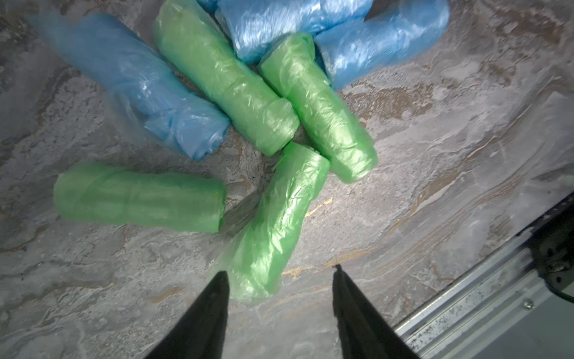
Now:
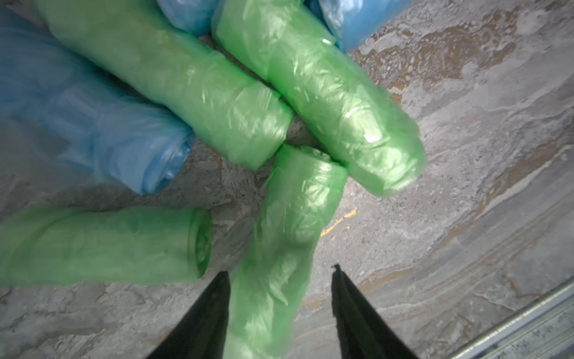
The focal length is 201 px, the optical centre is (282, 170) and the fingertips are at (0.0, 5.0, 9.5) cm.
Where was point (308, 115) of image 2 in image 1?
[310, 123]
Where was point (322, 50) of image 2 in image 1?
[323, 87]
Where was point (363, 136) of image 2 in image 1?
[342, 140]
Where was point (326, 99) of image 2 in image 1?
[322, 115]
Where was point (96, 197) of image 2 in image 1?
[138, 164]
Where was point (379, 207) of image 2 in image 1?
[348, 199]
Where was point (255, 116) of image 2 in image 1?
[280, 117]
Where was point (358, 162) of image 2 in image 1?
[338, 157]
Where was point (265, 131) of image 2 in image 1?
[284, 128]
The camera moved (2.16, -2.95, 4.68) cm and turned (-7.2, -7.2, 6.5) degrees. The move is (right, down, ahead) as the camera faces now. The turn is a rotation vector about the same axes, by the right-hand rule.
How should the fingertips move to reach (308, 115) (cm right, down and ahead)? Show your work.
Same point in image 1: (310, 123)
Lens distortion: small, but non-square pixels can throw off triangulation
Estimated depth ≈ 9.2 cm
Right of the camera = (x − centre x) × depth / focal length = (308 − 282) × 9.2 / 201 = 1.2 cm
Down from the camera = (y − centre y) × depth / focal length = (115 − 170) × 9.2 / 201 = -2.5 cm
From the fingertips = (right, down, depth) − fingertips = (1.2, -2.5, 9.2) − (0.0, 5.0, 9.5) = (1.2, -7.5, -0.3) cm
Would closing now pinch that exact spot? no
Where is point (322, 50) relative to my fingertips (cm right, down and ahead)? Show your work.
Same point in image 1: (323, 87)
Lens distortion: small
Without the rotation = (323, 87) rotated by (7.2, 7.2, -6.5) degrees = (341, 46)
Disparity in x = 341 − 322 = 19 px
Pixels from centre = 341 − 282 = 59 px
Depth = (focal length × move right − pixels from centre × move ahead) / disparity = (201 × 2.16 − 59 × 4.68) / 19 = (434.16 − 276.12) / 19 = 158.04 / 19 = 8.3 cm
Right of the camera ≈ 1.7 cm
Down from the camera ≈ -4.6 cm
From the fingertips = (right, down, depth) − fingertips = (1.7, -4.6, 8.3) − (0.0, 5.0, 9.5) = (1.7, -9.6, -1.2) cm
Would closing now pinch that exact spot? no
